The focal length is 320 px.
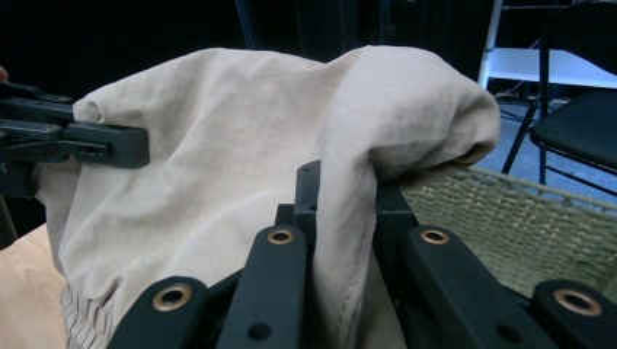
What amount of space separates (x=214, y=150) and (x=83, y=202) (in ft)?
0.27

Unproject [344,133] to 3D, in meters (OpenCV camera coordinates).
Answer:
(0.009, -0.011, 0.083)

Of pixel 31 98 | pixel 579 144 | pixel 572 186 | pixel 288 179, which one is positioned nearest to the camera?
pixel 288 179

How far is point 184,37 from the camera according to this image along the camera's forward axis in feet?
4.38

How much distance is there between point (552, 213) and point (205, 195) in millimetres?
334

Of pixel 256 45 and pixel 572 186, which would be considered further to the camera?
pixel 256 45

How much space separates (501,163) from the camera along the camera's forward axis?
1482mm

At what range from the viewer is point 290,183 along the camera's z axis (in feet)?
0.52

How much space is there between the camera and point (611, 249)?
296 mm

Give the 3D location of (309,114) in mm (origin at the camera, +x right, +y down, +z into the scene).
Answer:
(1, -31, 165)

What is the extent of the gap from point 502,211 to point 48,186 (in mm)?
405

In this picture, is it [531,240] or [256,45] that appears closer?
[531,240]

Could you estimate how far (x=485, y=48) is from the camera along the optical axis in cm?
156.5

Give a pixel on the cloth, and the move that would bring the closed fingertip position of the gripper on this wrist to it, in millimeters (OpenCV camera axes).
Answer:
(348, 189), offset (1, -3, -39)

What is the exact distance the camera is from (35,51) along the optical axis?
91.3cm

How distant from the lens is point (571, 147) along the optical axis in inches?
32.74

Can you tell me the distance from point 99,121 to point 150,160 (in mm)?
35

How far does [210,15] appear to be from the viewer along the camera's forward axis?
143.1 centimetres
